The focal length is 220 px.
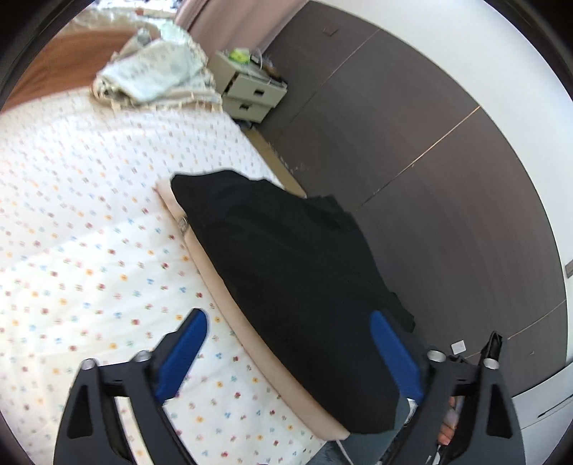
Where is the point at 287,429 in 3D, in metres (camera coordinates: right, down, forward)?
(0.000, 0.237, 0.217)

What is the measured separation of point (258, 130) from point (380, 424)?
1.707 metres

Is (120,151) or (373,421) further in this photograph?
(120,151)

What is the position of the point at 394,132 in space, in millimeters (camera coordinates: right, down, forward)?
(545, -590, 917)

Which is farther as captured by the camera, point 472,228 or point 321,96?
point 321,96

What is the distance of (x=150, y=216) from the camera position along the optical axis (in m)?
0.259

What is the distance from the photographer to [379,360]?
25.3 centimetres

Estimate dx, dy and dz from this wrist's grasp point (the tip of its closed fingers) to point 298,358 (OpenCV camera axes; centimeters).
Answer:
(1.2, 7.6, 7.2)

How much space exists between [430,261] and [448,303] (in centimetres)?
27.1

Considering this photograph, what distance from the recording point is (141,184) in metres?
0.271

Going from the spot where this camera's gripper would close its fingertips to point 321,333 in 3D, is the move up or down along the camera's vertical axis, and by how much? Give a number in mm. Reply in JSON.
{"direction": "down", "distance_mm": 54}

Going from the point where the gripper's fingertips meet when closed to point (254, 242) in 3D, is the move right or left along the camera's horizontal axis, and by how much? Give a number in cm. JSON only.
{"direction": "left", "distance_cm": 3.3}

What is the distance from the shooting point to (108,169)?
0.244 m

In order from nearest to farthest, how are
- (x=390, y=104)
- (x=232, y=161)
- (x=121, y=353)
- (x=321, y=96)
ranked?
(x=121, y=353) < (x=232, y=161) < (x=390, y=104) < (x=321, y=96)

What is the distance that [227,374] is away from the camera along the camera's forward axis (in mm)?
219

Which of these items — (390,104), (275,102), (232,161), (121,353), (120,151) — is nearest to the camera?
(121,353)

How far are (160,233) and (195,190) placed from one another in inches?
3.39

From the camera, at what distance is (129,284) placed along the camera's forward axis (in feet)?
0.661

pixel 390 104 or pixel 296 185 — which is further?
pixel 296 185

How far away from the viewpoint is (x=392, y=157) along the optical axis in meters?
0.964

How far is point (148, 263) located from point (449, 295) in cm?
127.4

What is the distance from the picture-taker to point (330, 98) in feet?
3.497

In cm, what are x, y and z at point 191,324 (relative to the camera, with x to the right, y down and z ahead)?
(-4.3, 3.5, 9.0)

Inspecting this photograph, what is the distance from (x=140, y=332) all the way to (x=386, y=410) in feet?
1.009

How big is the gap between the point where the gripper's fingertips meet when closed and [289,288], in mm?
93

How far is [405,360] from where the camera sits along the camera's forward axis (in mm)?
76

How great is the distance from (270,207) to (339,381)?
215mm
